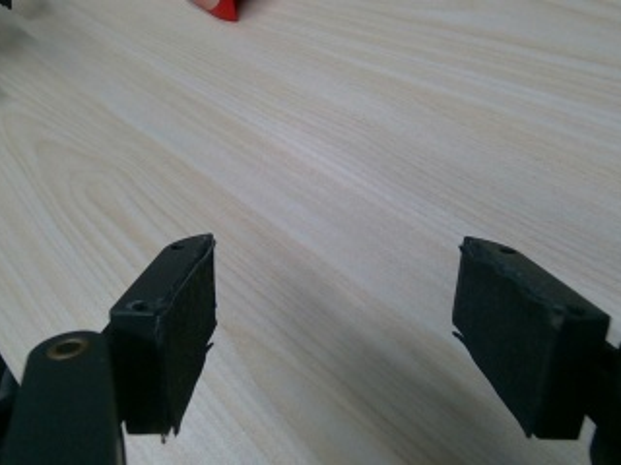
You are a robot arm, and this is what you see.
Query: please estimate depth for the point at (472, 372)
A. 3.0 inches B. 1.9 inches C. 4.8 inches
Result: C. 4.8 inches
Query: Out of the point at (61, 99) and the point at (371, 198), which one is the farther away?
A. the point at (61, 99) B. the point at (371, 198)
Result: A. the point at (61, 99)
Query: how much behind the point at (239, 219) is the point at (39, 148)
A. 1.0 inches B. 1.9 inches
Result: B. 1.9 inches
